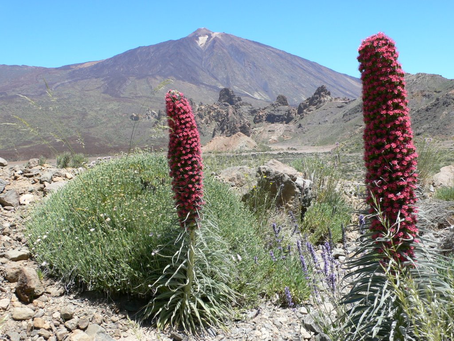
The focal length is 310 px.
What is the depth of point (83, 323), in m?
3.043
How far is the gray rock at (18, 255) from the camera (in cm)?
382.6
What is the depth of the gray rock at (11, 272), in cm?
344.9
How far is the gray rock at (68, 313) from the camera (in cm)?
308.0
